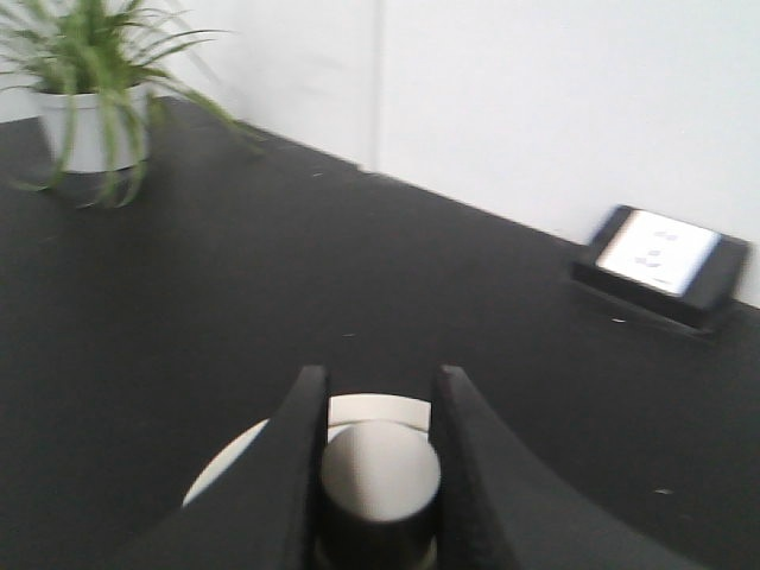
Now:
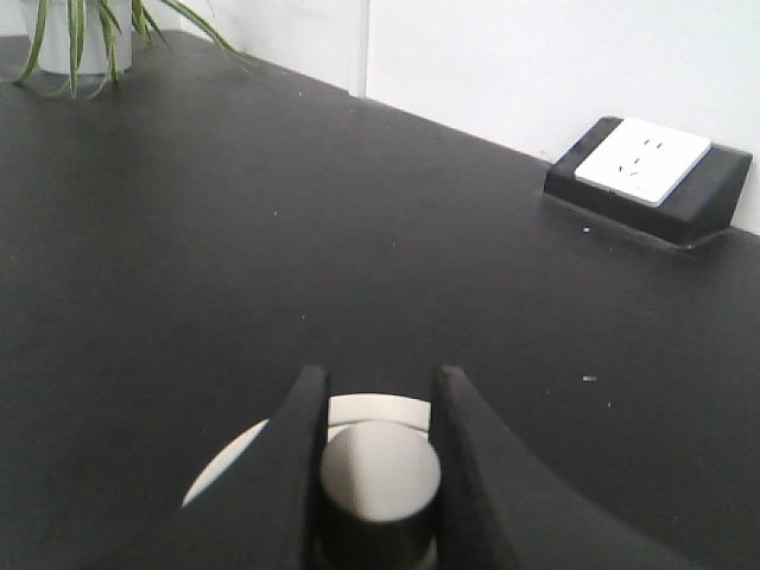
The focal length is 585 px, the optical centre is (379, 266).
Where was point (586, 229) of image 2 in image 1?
[617, 317]
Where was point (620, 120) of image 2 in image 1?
[634, 209]
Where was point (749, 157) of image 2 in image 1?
[751, 247]
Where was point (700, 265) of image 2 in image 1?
[721, 351]
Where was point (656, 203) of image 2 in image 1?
[676, 294]
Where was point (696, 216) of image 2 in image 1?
[711, 304]
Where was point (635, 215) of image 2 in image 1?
[657, 302]
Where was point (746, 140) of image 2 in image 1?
[748, 231]
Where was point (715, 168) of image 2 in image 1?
[723, 259]
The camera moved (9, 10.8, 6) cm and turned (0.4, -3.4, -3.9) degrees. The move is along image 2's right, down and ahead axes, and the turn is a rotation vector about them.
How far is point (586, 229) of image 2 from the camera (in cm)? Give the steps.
In image 1: (617, 317)
Lens distortion: small
Without the rotation = (617, 317) rotated by (-0.4, 3.4, 3.9) degrees = (654, 340)
Disparity in y = 340 - 229 = 111 px
Pixels from centre = 340 - 266 = 74 px
Depth = (focal length * move down - pixels from centre * move ahead) / disparity = (585 * 10.8 - 74 * 6) / 111 = (6318 - 444) / 111 = 5874 / 111 = 52.9 cm
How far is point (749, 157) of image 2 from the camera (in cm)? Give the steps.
In image 1: (751, 247)
Lens distortion: small
Without the rotation = (751, 247) rotated by (-0.4, 3.4, 3.9) degrees = (802, 278)
Disparity in y = 278 - 157 = 121 px
Pixels from centre = 278 - 266 = 12 px
Depth = (focal length * move down - pixels from centre * move ahead) / disparity = (585 * 10.8 - 12 * 6) / 121 = (6318 - 72) / 121 = 6246 / 121 = 51.6 cm
